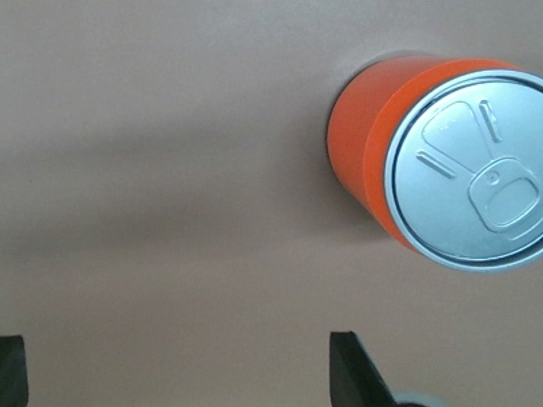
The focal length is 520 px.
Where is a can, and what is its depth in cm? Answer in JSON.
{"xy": [468, 156], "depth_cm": 41.0}
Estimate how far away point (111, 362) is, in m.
0.671
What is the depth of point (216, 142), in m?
0.609
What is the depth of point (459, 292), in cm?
63.3
